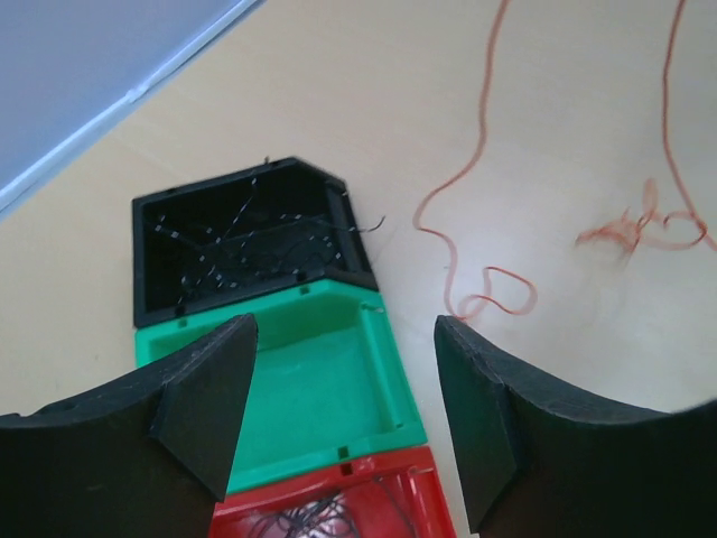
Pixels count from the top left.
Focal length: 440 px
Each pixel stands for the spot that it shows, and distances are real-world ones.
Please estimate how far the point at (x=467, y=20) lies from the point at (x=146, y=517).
0.623m.
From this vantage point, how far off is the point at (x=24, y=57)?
0.433m.
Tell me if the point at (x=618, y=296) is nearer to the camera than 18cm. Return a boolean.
False
